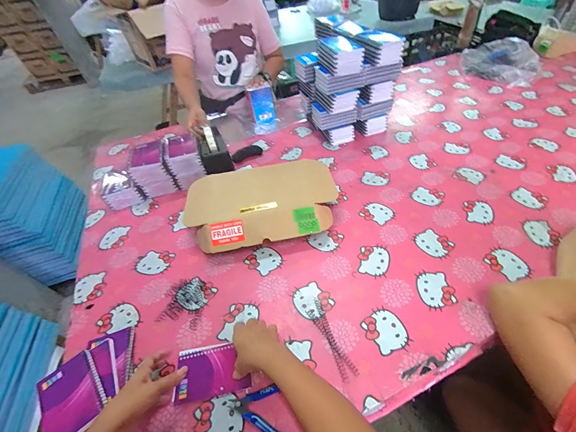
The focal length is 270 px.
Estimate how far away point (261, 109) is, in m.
1.052
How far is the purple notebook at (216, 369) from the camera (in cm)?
47.3
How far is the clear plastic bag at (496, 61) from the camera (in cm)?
123.3
